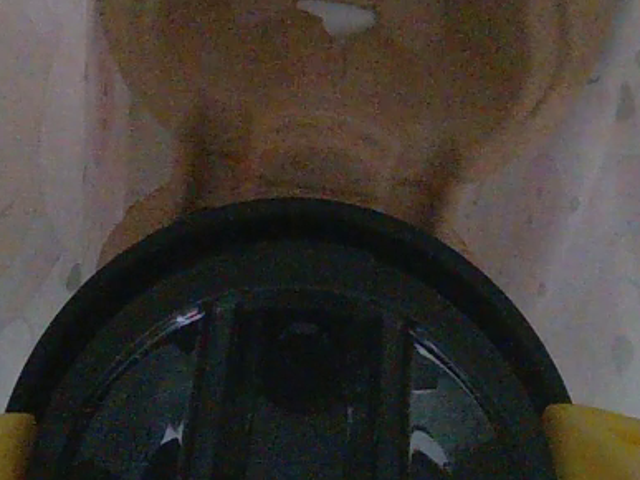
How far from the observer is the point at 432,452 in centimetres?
9.3

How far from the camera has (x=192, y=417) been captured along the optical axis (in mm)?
89

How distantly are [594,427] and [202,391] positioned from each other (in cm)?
5.1

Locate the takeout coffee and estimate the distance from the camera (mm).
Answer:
(290, 460), 89 mm

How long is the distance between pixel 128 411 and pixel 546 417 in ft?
0.194

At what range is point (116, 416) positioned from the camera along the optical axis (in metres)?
0.091

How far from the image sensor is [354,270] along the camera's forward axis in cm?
9.7

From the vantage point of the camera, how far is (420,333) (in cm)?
9.5

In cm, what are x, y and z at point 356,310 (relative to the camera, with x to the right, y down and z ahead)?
(0.5, 1.0, 9.4)

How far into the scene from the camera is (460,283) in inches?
4.17

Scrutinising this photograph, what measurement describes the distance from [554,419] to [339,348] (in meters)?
0.031

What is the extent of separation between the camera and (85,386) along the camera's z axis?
0.300ft

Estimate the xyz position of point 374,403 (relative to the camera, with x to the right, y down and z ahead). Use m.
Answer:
(0.007, 0.022, 0.091)

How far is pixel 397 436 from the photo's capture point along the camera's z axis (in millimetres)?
89
